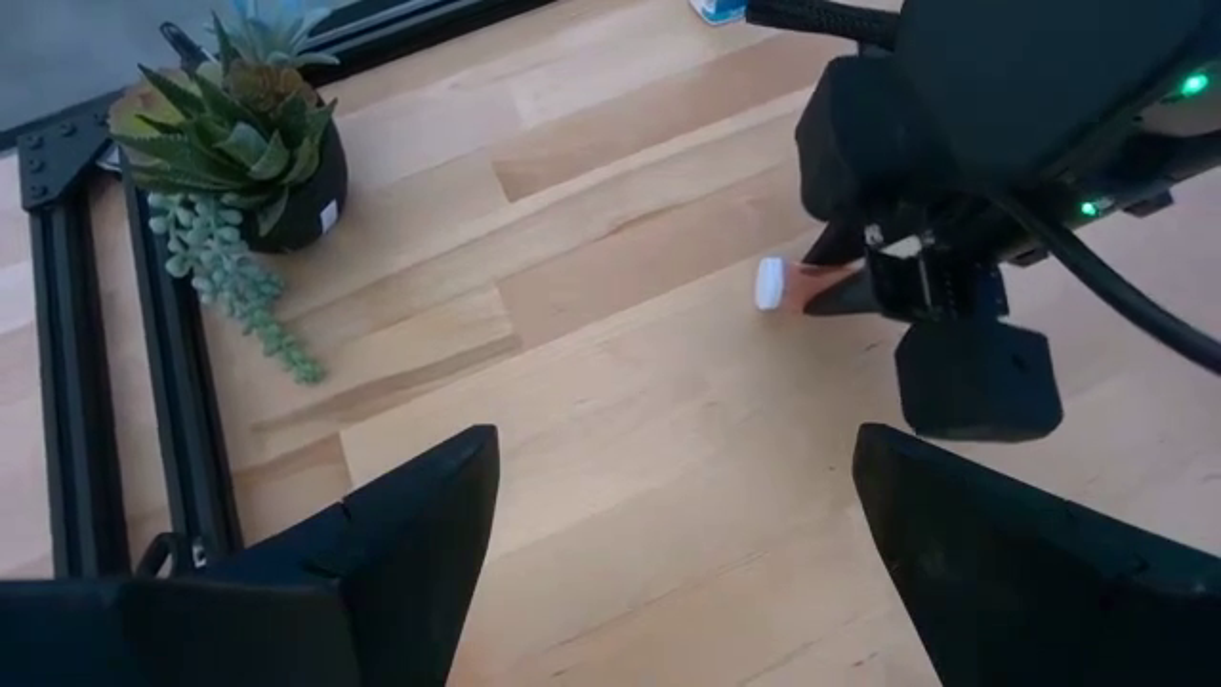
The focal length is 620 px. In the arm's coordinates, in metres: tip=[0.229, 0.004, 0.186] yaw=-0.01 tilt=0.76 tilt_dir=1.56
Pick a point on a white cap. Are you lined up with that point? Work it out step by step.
White cap: at (769, 283)
Spot straight below the gripper: (638, 556)
Gap right in the image ~ 0.075 m
Gap up in the image ~ 0.143 m
Image right, in the arm's axes = (cos(yaw), sin(yaw)) = (cos(-0.01), sin(-0.01)) = (1.000, -0.010)
Image up, in the arm's axes = (-sin(yaw), cos(yaw)) = (0.010, 1.000)
Move = gap right * image right + gap up * image up = 0.075 * (1.000, -0.010) + 0.143 * (0.010, 1.000) = (0.076, 0.142) m
Target = tip + move = (0.229, 0.004) + (0.076, 0.142) = (0.305, 0.146) m
Distance to move = sqrt(0.076**2 + 0.142**2) = 0.161 m
Lined up (within 0.02 m)? 0.161 >= 0.02, so no
